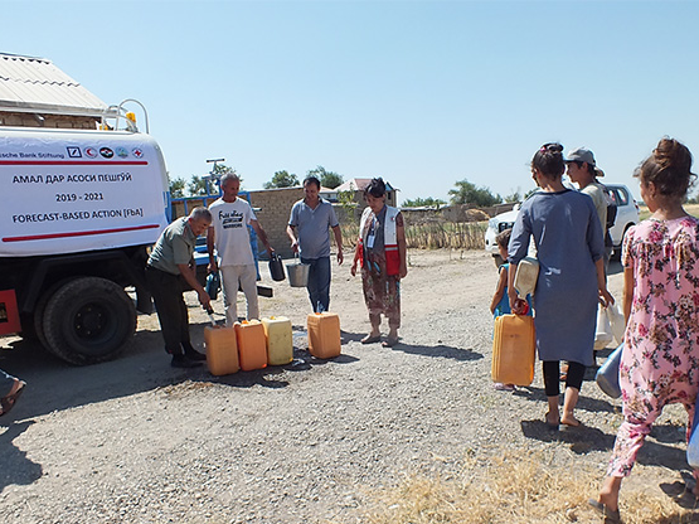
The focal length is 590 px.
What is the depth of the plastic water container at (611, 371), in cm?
310.4
